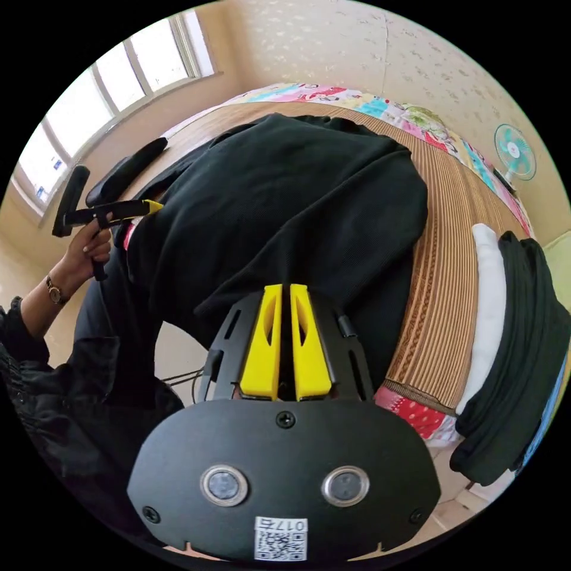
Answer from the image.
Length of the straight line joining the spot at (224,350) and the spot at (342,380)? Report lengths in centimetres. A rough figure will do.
5 centimetres
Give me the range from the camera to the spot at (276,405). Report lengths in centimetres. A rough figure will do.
5 centimetres
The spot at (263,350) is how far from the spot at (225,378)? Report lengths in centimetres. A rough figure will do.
2 centimetres
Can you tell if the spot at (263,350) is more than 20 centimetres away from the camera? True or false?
False
